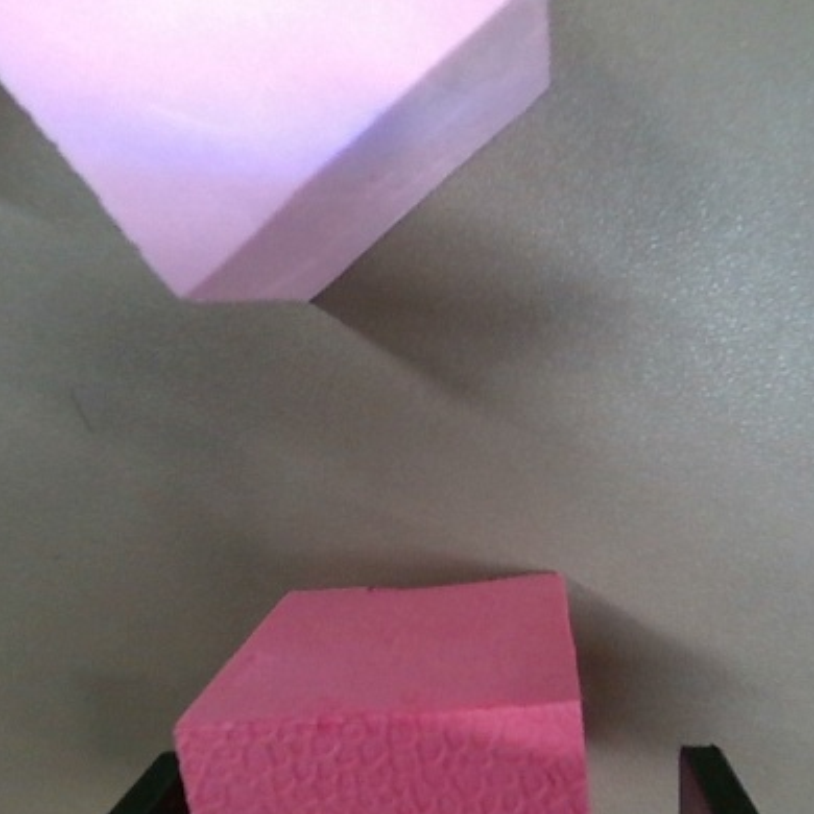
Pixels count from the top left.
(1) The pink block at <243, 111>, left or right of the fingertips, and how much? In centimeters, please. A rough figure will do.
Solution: left by 2
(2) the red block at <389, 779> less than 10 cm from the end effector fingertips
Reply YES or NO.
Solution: YES
